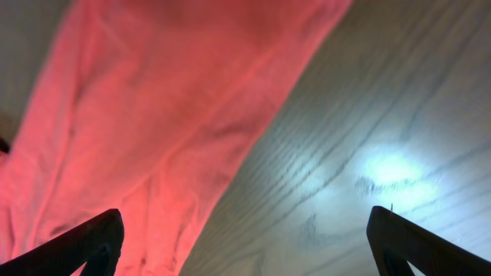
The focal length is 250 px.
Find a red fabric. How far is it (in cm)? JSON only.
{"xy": [171, 72], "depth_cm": 20.4}
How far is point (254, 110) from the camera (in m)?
0.202
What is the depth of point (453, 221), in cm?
20.3
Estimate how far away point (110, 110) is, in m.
0.232
